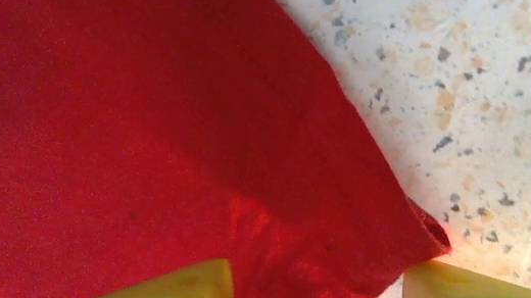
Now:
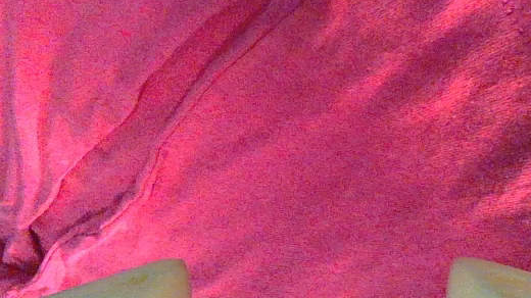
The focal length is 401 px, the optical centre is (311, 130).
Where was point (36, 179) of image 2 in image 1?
out of view
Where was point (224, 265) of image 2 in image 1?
out of view
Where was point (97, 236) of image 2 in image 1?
out of view
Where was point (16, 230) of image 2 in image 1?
out of view
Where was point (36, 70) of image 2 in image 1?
out of view
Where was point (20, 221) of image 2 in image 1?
out of view
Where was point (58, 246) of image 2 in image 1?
out of view
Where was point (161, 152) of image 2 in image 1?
out of view
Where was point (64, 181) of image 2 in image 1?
out of view
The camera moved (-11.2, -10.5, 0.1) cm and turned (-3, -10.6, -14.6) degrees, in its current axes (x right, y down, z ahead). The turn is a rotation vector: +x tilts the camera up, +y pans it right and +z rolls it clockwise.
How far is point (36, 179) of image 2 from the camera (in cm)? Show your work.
Same point in image 1: out of view, so can't triangulate
Estimated depth ~ 27.0 cm
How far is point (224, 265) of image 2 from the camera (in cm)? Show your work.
Same point in image 1: out of view, so can't triangulate
Estimated depth ~ 18.3 cm
